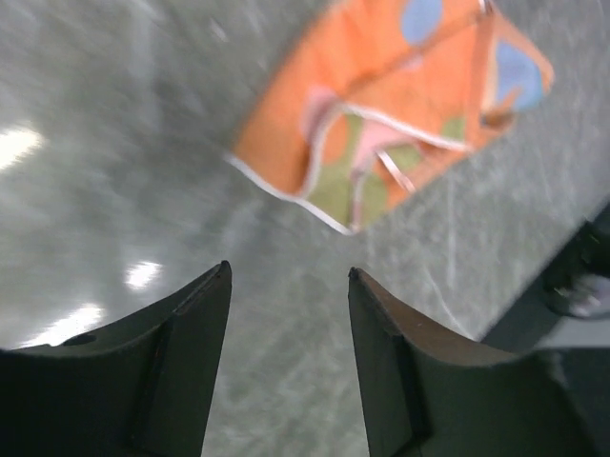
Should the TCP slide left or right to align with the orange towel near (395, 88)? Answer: Right!
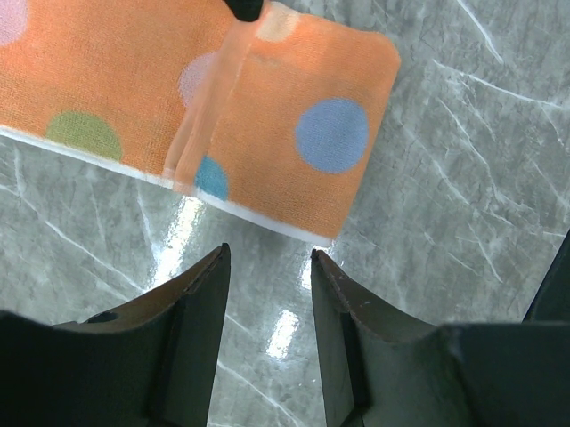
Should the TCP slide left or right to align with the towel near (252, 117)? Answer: Left!
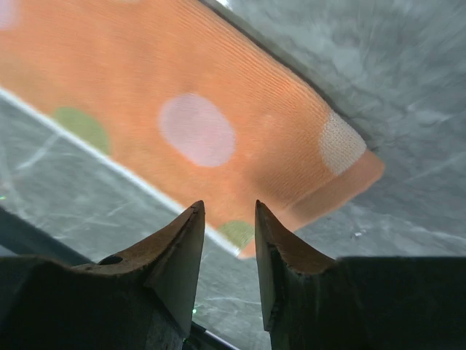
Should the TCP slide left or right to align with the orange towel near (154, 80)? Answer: Left!
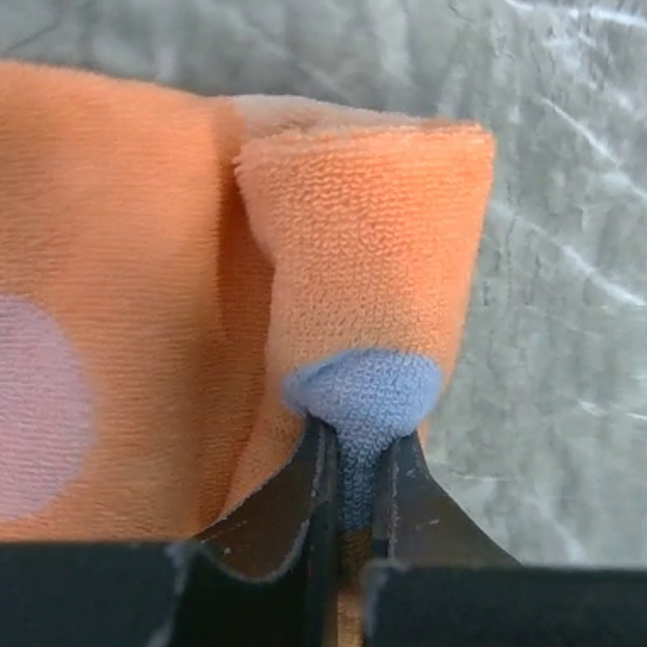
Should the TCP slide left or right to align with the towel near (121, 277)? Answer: Left!
